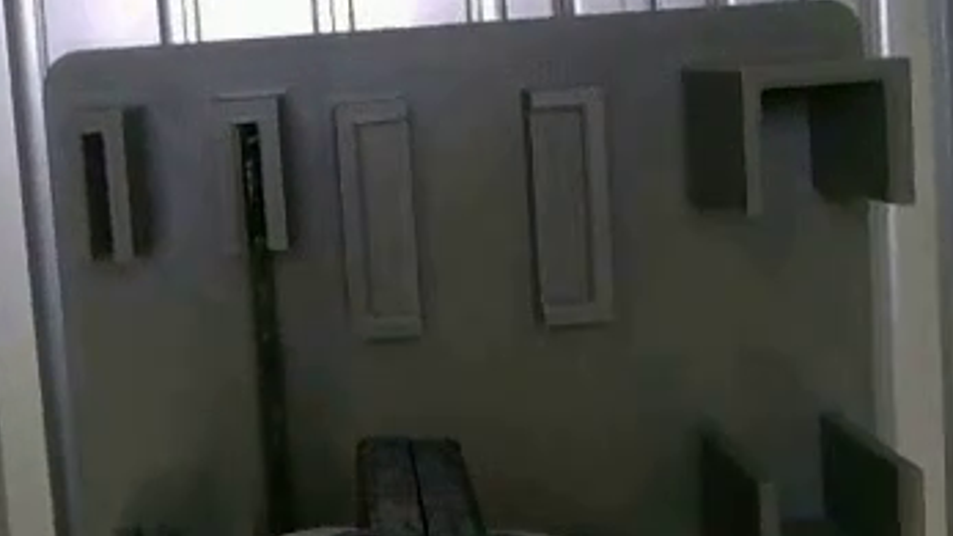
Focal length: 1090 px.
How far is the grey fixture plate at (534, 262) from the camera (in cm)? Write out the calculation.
Physical size: about 20.6 cm
Edge pixels: (66, 324), (869, 271)
Size in pixels = sqrt((869 - 66)^2 + (324 - 271)^2) = 805 px
Distance = focal length * physical size / size in pixels = 1090 * 20.6 / 805 = 27.9 cm
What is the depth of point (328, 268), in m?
0.274
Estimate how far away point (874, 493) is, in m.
0.254
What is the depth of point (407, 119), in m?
0.267
